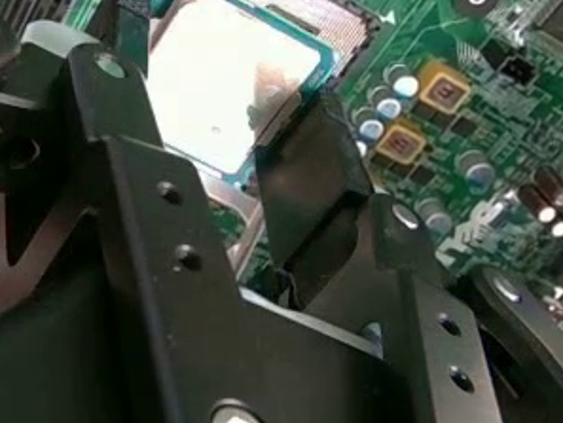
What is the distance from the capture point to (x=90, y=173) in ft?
0.293

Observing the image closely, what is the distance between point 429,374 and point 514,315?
0.130 feet

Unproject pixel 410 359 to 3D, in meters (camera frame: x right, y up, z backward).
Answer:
(0.014, -0.017, -0.092)

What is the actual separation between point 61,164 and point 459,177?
0.144 m

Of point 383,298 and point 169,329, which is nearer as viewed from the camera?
point 169,329

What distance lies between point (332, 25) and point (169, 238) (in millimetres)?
120

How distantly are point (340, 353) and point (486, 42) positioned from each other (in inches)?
5.13

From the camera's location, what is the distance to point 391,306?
104 millimetres

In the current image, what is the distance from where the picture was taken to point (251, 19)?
0.454 ft

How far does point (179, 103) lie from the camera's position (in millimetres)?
147

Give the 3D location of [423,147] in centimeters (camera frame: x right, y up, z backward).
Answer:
(3.7, 1.8, -20.7)

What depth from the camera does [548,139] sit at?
0.718 ft

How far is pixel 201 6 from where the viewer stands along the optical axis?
135mm

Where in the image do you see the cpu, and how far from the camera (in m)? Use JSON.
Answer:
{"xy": [226, 74], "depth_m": 0.144}

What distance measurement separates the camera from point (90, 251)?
0.087 meters

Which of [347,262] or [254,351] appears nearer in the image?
[254,351]

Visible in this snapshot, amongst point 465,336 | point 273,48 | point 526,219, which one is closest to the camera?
point 465,336

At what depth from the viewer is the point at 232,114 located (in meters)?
0.150
